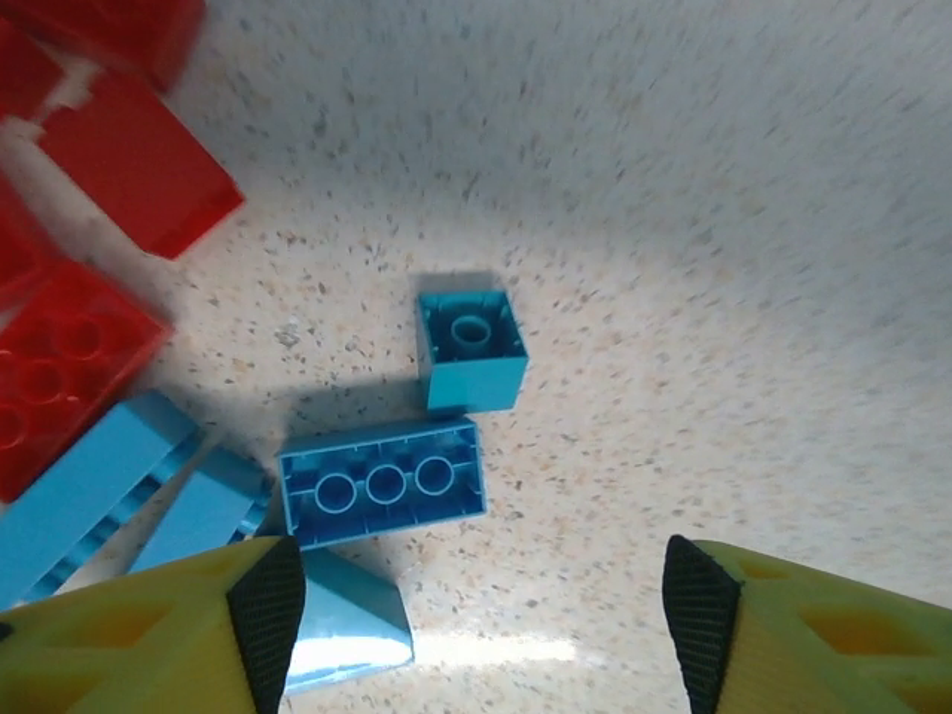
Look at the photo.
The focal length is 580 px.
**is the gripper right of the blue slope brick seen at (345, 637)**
yes

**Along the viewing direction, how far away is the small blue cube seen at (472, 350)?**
190mm

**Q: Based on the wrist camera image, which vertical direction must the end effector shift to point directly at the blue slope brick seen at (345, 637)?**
down

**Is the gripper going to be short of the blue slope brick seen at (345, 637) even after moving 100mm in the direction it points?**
no

